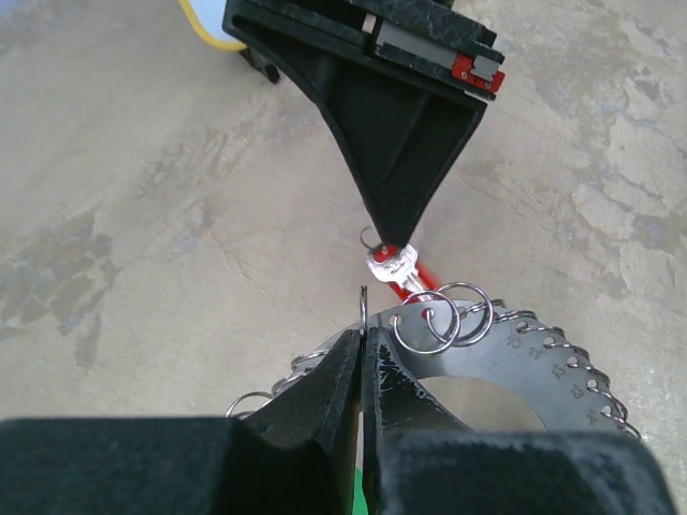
Who's farther from the camera here, point x=284, y=148 or point x=54, y=312?
Point x=284, y=148.
point x=505, y=248 or point x=136, y=206 nearer to camera
Point x=505, y=248.
Where along the depth axis is point x=73, y=319, counting from the camera? Report lengths in cm.
28.2 centimetres.
